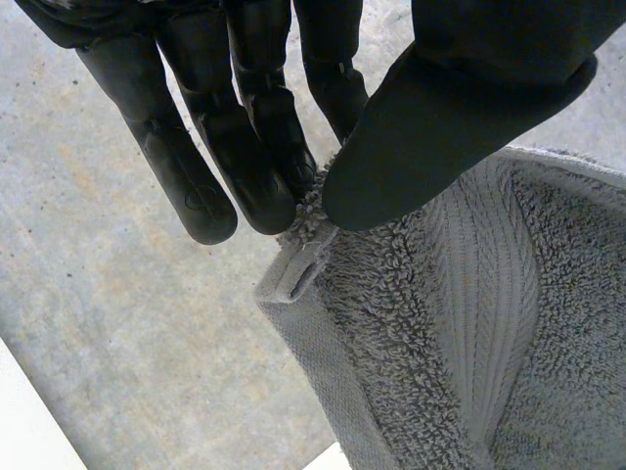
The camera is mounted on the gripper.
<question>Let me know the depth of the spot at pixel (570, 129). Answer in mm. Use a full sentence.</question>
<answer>Seen from the camera, the spot at pixel (570, 129) lies at a depth of 792 millimeters.</answer>
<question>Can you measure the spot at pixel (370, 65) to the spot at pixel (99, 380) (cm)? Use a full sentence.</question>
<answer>As the crow flies, the spot at pixel (370, 65) to the spot at pixel (99, 380) is 74.0 centimeters.</answer>
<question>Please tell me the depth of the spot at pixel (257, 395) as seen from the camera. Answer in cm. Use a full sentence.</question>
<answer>The spot at pixel (257, 395) has a depth from the camera of 62.6 centimeters.</answer>
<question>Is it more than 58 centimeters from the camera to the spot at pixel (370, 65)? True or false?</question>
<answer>true</answer>
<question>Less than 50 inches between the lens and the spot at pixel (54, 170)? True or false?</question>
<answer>true</answer>
